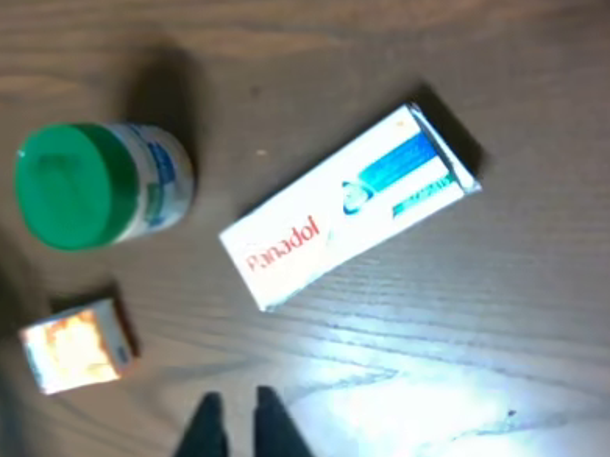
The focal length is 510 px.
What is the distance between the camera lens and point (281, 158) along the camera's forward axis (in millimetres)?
292

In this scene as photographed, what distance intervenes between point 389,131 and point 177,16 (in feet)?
0.492

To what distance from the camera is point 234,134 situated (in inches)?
11.78

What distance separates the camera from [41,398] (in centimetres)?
38.5

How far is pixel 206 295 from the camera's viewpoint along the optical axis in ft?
1.053

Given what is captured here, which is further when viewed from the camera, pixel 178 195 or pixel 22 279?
pixel 22 279

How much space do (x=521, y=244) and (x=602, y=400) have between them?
83 mm

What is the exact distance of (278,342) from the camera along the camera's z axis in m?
0.310

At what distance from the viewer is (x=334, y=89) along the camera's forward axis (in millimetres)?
278

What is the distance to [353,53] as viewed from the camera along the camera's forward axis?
273 millimetres

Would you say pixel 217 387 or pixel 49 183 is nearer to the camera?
pixel 49 183

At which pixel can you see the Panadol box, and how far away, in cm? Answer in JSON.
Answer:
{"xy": [345, 203], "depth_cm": 25.8}

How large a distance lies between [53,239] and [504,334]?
23.7 cm

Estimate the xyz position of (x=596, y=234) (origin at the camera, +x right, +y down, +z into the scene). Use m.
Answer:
(0.132, 0.003, 0.252)

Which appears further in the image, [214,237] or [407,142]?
[214,237]

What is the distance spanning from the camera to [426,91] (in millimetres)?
265

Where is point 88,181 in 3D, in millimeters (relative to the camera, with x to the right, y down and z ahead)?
(-107, -23, 238)

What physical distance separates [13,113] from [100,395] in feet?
0.729
